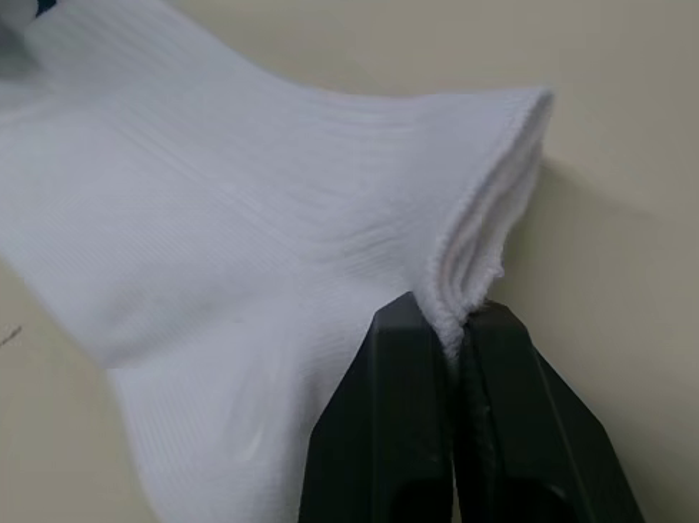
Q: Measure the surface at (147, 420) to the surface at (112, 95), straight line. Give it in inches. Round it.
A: 4 inches
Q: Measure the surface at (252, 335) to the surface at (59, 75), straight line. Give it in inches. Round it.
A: 4 inches
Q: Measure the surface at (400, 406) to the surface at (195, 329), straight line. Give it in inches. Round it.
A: 3 inches
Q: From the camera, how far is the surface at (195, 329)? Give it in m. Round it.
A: 0.12 meters
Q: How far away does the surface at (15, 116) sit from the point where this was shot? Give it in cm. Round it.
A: 16 centimeters
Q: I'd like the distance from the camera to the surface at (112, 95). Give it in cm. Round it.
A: 16 centimeters
